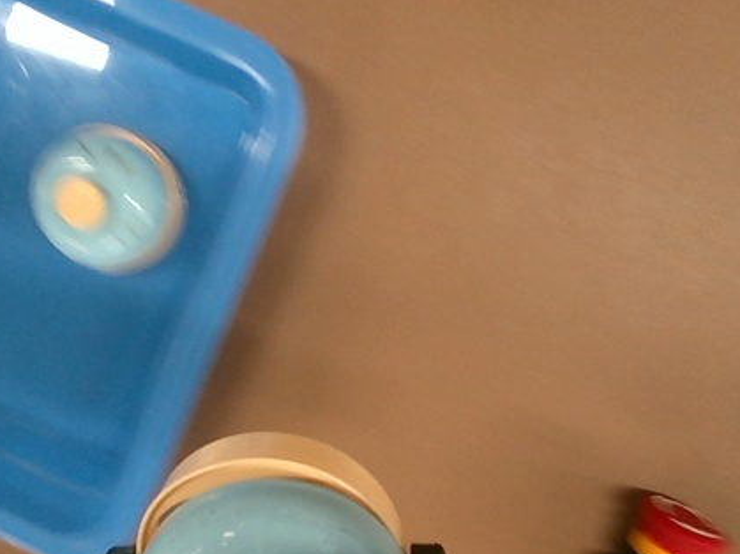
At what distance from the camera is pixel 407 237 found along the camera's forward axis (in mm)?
321

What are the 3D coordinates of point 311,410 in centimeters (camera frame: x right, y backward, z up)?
(-2.9, -33.3, -6.6)

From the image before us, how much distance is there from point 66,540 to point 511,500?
0.220m

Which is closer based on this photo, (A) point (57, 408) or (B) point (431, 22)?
(B) point (431, 22)

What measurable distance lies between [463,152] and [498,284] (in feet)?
0.206

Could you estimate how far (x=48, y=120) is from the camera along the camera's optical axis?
31.3 centimetres

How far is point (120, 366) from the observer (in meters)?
0.328

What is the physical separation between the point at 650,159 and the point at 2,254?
306mm

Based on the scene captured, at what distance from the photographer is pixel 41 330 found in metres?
0.327

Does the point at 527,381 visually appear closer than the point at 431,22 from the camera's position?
No

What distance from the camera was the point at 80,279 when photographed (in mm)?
323

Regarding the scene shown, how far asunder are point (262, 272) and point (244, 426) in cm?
7.8

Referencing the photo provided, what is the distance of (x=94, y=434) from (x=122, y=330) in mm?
58

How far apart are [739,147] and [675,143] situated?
27 millimetres

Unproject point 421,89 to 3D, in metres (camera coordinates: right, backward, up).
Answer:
(0.022, -0.313, 0.083)

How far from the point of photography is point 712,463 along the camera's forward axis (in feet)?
1.098

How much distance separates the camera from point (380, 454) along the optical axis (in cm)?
33.6

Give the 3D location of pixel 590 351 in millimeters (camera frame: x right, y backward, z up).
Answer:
(103, -328, -36)

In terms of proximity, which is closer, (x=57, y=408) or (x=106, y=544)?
(x=106, y=544)

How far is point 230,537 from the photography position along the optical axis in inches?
4.85

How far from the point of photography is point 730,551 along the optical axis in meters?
0.341
